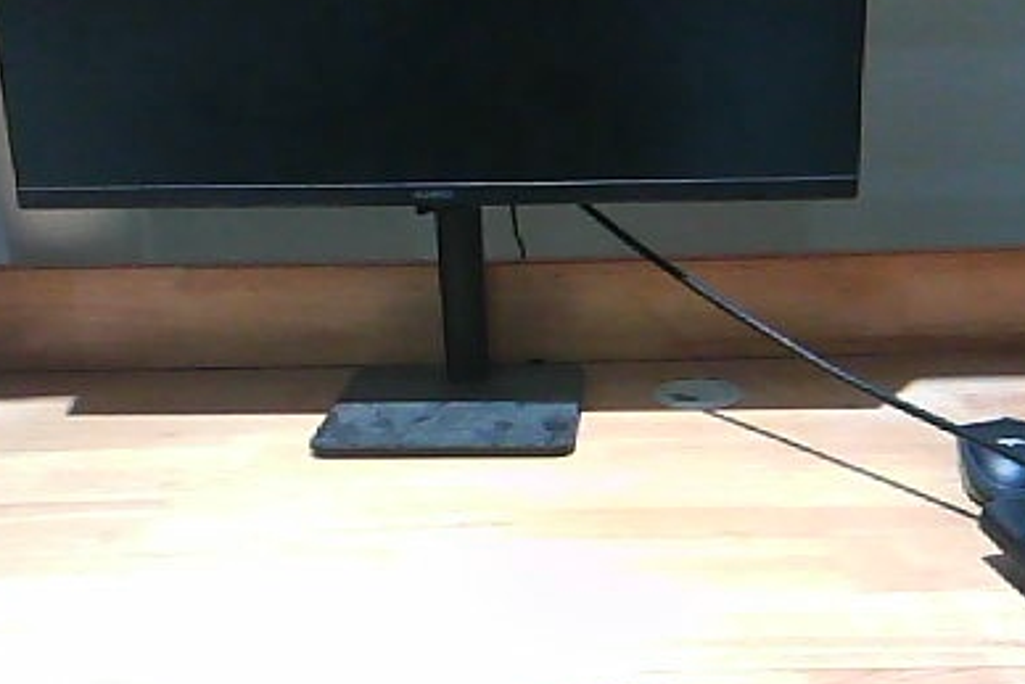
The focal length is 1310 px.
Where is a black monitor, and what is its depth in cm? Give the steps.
Position in the image: (447, 46)
Endpoints: (14, 163), (857, 163)
Apparent size = 857 - 14 = 843 px
Actual size: about 53.1 cm
Depth = focal length * actual size / apparent size = 1310 * 53.1 / 843 = 82.5 cm
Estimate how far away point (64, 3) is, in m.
0.792
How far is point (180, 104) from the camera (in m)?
0.819
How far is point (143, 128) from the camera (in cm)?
82.5
